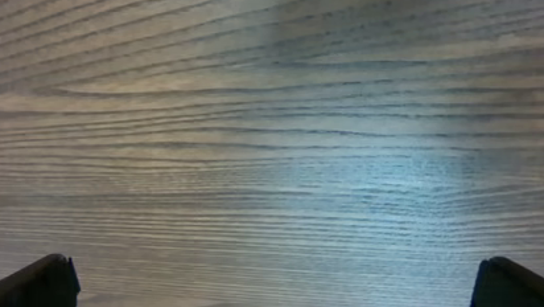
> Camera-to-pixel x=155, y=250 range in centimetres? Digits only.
28.8
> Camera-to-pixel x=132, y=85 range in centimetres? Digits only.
22.5
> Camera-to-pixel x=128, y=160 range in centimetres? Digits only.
25.3
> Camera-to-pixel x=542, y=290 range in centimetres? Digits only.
7.5
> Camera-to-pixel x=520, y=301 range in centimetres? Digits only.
8.0
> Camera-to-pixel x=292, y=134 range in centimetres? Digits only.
21.7
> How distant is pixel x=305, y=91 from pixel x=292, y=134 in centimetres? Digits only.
2.5
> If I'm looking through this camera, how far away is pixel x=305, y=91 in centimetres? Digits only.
20.3
